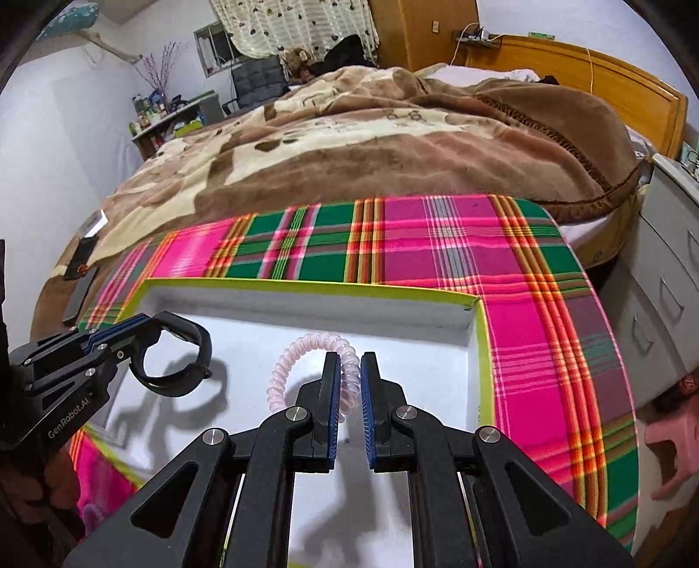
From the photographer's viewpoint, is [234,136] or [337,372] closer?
[337,372]

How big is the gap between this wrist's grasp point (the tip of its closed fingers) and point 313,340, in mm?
25

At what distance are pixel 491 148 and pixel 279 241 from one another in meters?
0.487

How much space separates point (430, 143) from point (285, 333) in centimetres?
49.7

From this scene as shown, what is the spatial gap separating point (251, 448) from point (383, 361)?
0.335 feet

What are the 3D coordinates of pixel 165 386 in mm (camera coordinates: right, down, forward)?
(-113, 58, 132)

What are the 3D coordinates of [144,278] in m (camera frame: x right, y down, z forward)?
(-0.251, -0.019, 0.263)

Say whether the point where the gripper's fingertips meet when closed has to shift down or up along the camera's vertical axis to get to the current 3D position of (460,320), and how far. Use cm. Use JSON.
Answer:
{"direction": "up", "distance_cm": 2.0}

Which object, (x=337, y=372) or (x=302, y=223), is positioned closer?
(x=337, y=372)

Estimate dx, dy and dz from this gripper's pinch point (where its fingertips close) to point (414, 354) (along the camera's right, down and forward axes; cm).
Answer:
(3.9, 0.0, 2.5)

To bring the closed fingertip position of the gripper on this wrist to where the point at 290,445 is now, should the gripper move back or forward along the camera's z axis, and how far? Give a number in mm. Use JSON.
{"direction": "back", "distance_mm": 63}

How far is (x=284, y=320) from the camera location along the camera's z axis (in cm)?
18.3

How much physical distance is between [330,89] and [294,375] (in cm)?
119.0

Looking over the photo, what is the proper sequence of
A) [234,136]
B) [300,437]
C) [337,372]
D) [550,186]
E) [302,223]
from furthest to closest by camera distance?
[234,136]
[550,186]
[302,223]
[337,372]
[300,437]

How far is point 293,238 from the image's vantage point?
0.811 ft

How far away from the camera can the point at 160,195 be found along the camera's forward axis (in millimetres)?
562

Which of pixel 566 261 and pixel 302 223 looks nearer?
pixel 566 261

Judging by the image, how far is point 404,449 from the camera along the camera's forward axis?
6.6cm

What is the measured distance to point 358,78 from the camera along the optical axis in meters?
0.898

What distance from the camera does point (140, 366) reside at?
0.449ft

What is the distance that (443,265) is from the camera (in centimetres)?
19.6

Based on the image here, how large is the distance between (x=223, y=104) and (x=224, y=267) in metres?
2.398

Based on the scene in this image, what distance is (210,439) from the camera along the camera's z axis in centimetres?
6.1

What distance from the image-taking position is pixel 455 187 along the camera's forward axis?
0.359 metres

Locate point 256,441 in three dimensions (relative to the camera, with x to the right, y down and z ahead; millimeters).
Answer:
(-25, 41, 63)

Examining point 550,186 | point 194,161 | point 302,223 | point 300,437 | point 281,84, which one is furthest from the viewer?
point 281,84

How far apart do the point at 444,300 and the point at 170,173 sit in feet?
3.088
